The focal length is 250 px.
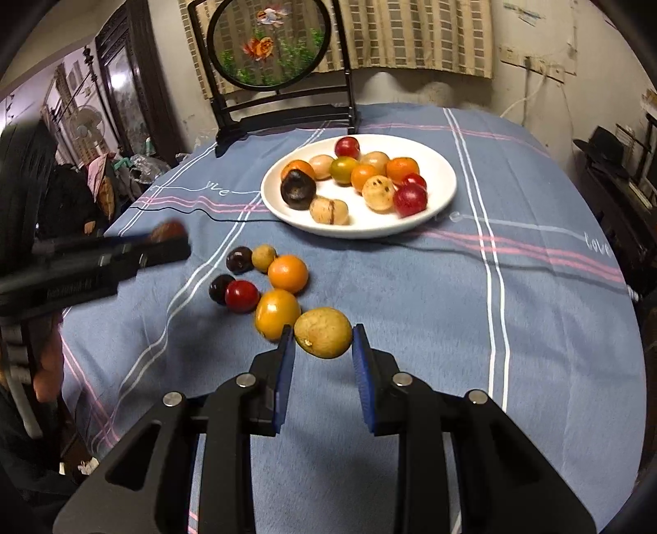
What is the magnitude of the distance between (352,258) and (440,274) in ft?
0.287

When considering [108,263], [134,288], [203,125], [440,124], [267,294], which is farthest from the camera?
[203,125]

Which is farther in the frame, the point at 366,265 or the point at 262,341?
the point at 366,265

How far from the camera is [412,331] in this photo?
0.614 feet

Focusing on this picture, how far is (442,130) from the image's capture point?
41.3cm

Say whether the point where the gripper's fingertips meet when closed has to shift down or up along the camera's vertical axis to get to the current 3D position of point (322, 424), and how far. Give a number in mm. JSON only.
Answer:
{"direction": "down", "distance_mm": 72}

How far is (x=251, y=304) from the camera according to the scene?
0.223m

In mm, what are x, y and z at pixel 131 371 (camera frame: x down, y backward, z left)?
(109, -193, 206)

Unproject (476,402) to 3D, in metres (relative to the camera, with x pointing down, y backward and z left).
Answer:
(0.041, -0.059, -0.046)

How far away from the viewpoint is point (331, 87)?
44.6 cm

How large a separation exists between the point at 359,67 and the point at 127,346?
1.167m

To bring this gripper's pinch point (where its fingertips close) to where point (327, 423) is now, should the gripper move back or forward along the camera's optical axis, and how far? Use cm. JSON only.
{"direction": "forward", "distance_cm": 2.3}

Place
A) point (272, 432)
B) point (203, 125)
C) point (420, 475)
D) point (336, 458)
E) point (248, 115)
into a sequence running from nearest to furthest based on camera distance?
point (420, 475) → point (272, 432) → point (336, 458) → point (248, 115) → point (203, 125)

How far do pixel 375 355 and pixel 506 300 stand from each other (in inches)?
6.63

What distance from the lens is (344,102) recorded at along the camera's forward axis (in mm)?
1019

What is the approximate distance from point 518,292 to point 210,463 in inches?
9.85

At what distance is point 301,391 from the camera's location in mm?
171

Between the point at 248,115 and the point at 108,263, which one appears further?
the point at 248,115

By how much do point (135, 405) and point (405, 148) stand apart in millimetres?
483

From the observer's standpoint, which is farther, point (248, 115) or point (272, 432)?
point (248, 115)

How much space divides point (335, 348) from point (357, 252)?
0.159 meters

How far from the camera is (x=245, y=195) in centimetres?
37.7

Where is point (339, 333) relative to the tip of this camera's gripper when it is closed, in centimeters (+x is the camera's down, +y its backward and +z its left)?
(-0.8, 2.1, -0.5)

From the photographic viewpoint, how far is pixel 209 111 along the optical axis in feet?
3.982

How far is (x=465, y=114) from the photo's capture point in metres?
0.469

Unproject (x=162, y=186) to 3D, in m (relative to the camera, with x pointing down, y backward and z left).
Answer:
(-0.188, -0.472, 0.374)

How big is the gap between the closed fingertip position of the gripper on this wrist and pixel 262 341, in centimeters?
9.7
